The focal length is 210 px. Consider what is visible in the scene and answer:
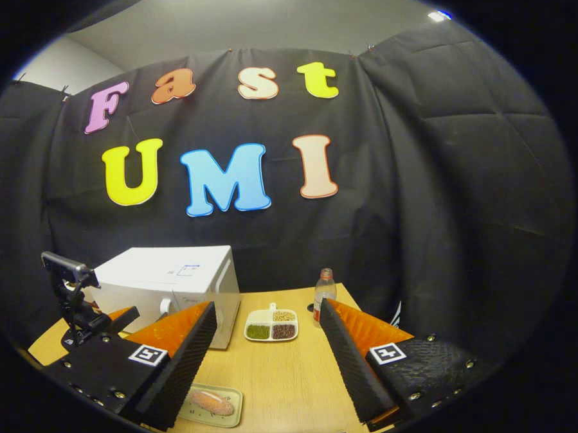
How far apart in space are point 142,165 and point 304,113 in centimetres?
73.2

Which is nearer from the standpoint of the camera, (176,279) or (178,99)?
(176,279)

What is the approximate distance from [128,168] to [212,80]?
589 millimetres

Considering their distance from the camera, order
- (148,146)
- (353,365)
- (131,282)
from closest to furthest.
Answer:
1. (353,365)
2. (131,282)
3. (148,146)

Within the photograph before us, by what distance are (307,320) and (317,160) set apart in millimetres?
661

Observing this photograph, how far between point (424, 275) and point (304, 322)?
1.522ft

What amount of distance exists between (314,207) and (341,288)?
375 millimetres

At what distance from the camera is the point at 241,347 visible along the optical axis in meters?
0.435

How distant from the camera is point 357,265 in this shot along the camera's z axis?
0.834m

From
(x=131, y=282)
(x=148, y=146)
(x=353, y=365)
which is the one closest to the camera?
(x=353, y=365)

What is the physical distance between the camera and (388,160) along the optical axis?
2.403 ft

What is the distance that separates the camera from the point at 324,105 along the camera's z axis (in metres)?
0.779

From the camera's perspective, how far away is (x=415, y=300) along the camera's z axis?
2.009 feet

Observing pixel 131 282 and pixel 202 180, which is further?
pixel 202 180

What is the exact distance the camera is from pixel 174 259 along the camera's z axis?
0.507 metres

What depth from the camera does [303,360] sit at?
38.9 cm

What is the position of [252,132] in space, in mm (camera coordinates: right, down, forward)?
(-137, -385, 751)

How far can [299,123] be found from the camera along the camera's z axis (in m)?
0.773

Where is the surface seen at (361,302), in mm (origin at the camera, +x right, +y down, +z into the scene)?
(356, 459, 862)

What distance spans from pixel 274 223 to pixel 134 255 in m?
0.533

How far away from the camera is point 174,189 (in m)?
0.721

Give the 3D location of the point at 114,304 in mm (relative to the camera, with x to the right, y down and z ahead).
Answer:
(-451, 269, 344)

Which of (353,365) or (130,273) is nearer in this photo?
(353,365)
